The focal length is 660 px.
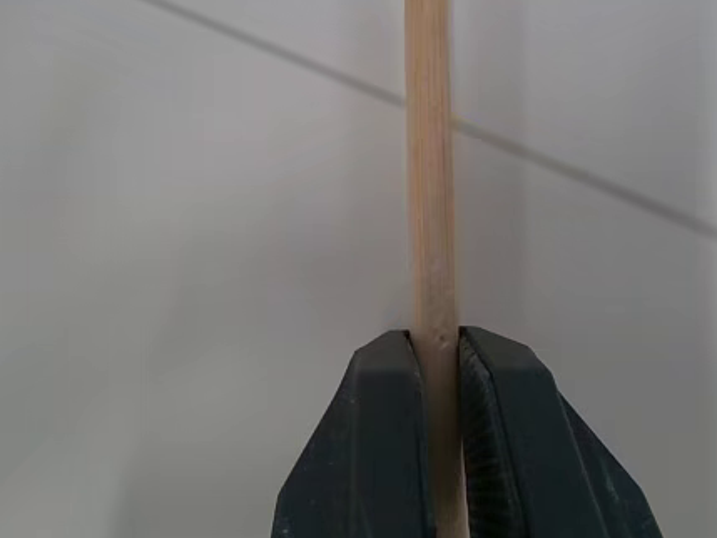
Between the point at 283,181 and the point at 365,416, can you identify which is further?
the point at 283,181

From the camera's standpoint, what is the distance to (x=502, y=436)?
0.068 m

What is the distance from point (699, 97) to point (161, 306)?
0.118 m

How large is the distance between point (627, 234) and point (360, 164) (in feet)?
0.172

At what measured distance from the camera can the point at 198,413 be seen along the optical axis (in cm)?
10.2

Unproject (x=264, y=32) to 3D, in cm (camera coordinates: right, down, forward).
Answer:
(-1.8, -4.6, 13.1)

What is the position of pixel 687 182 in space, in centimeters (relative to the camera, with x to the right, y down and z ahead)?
(6.6, -1.7, 13.3)

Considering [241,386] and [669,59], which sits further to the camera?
[669,59]

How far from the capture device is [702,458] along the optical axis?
11.2 centimetres

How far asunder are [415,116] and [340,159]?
22 millimetres

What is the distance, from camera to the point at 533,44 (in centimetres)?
13.9

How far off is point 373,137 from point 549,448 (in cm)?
7.4

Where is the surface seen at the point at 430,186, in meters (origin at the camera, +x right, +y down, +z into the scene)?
(0.011, -0.012, 0.100)

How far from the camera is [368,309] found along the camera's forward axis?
0.110 metres

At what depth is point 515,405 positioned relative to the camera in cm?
7.1

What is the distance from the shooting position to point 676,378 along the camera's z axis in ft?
0.381

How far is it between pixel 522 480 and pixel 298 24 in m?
0.101

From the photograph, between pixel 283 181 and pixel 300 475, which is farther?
pixel 283 181

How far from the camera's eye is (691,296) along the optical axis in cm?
12.3

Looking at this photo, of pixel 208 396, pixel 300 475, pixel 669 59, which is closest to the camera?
pixel 300 475

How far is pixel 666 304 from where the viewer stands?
0.121 metres

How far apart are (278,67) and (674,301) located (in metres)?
0.086

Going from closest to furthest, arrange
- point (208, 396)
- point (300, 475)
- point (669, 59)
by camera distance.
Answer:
point (300, 475)
point (208, 396)
point (669, 59)
